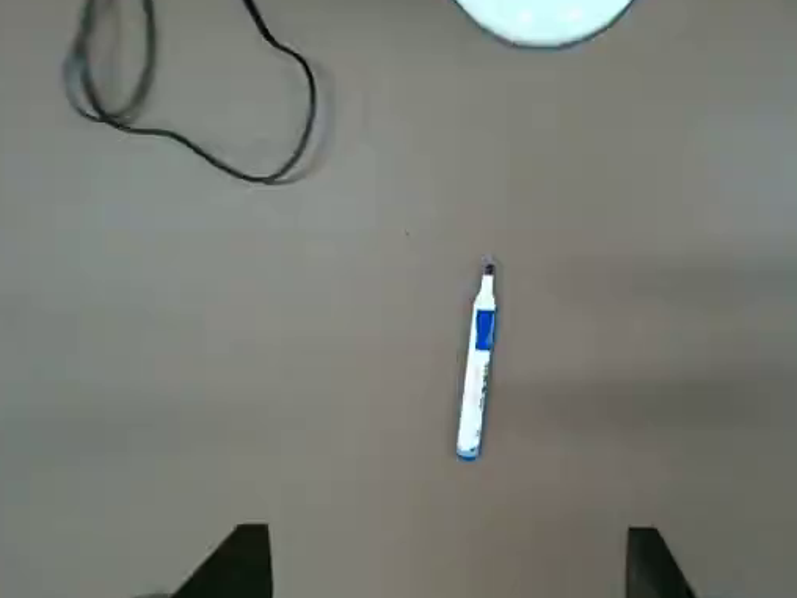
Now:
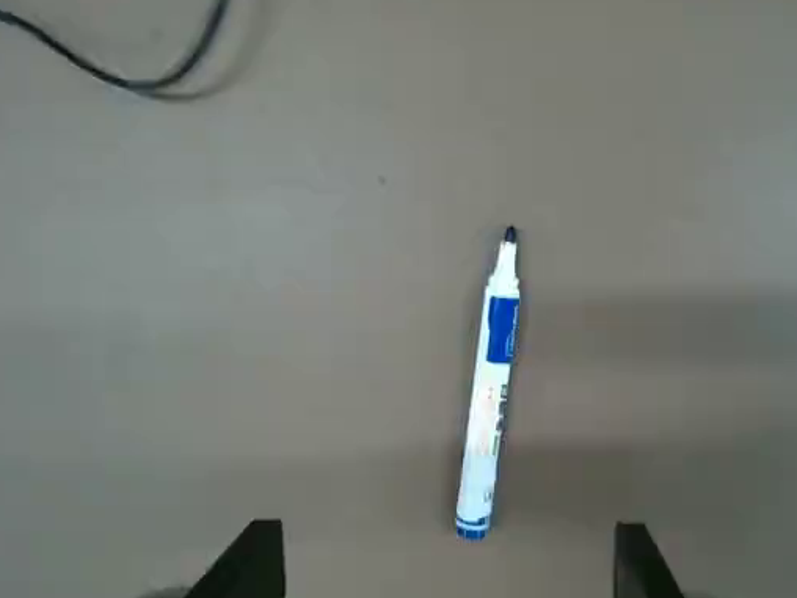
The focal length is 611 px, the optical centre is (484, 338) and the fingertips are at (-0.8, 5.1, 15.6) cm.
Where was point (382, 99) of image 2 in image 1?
[410, 181]
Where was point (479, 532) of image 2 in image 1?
[471, 457]
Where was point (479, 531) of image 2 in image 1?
[471, 457]
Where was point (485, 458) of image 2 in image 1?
[475, 409]
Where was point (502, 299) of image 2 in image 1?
[484, 310]
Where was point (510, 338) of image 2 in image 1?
[490, 335]
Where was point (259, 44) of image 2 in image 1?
[333, 148]
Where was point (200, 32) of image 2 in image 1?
[294, 141]
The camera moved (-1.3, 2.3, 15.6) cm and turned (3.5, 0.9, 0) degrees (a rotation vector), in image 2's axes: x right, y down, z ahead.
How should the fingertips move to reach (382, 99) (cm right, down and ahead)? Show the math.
Same point in image 1: (410, 181)
Lens distortion: small
With the camera's turn undone = (410, 181) rotated by (-3.5, -0.9, 0) degrees = (401, 220)
Disparity in y = 220 - 99 = 121 px
Pixels from centre = 220 - 338 = -118 px
Depth = (focal length * move down - pixels from centre * move ahead) / disparity = (611 * 2.3 - (-118) * 15.6) / 121 = (1405.3 - (-1840.8)) / 121 = 3246.1 / 121 = 26.8 cm
Right of the camera = (x - centre x) * depth / focal length = (382 - 484) * 26.8 / 611 = -4.5 cm
Down from the camera = (y - centre y) * depth / focal length = (99 - 338) * 26.8 / 611 = -10.5 cm
From the fingertips = (right, down, depth) - fingertips = (-4.5, -10.5, 26.8) - (-0.8, 5.1, 15.6) = (-3.7, -15.6, 11.2) cm
Between the fingers? no
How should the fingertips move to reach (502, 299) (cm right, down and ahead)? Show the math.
Same point in image 1: (484, 310)
Lens distortion: small
With the camera's turn undone = (484, 310) rotated by (-3.5, -0.9, 0) degrees = (474, 347)
Disparity in y = 347 - 299 = 48 px
Pixels from centre = 347 - 338 = 9 px
Depth = (focal length * move down - pixels from centre * move ahead) / disparity = (611 * 2.3 - 9 * 15.6) / 48 = (1405.3 - 140.4) / 48 = 1264.9 / 48 = 26.4 cm
Right of the camera = (x - centre x) * depth / focal length = (502 - 484) * 26.4 / 611 = 0.8 cm
Down from the camera = (y - centre y) * depth / focal length = (299 - 338) * 26.4 / 611 = -1.7 cm
From the fingertips = (right, down, depth) - fingertips = (0.8, -1.7, 26.4) - (-0.8, 5.1, 15.6) = (1.6, -6.8, 10.8) cm
Between the fingers? no
